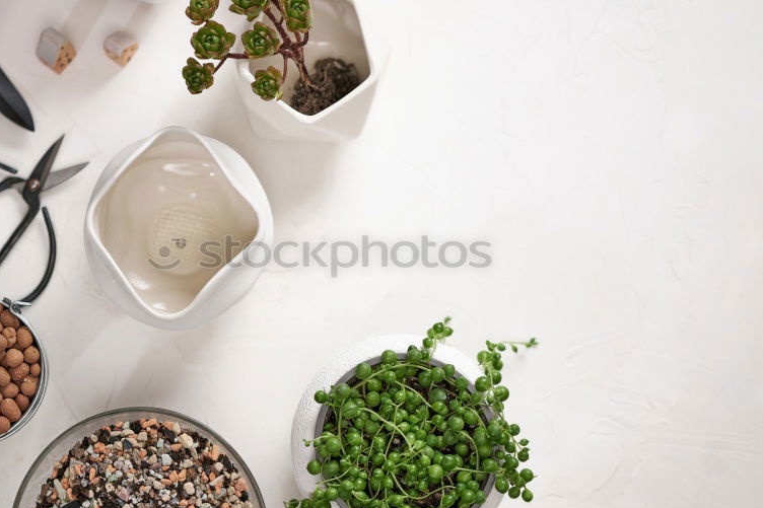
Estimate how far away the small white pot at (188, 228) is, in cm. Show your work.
Edge pixels: (174, 126), (174, 330)
Physical size ≈ 28.6 cm
Size in the image = 330 - 126 = 204 px
Focal length ≈ 770 px
Depth = focal length * physical size / size in the image = 770 * 28.6 / 204 = 108.0 cm
